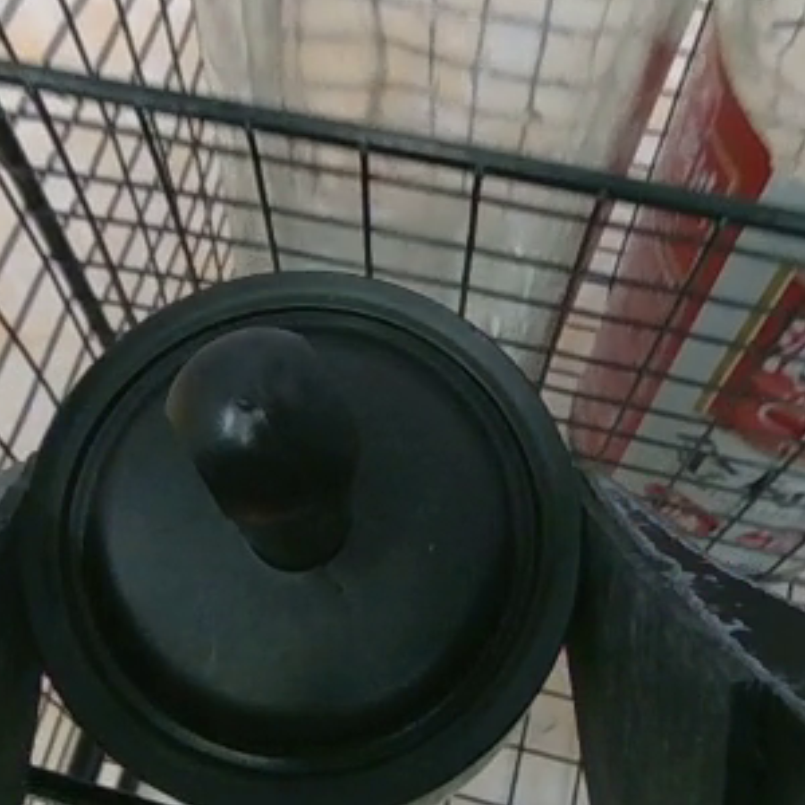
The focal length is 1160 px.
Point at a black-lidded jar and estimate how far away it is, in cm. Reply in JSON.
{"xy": [291, 487], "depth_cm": 10.1}
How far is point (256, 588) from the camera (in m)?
0.125
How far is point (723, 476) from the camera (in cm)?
19.4
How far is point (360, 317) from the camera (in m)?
0.131
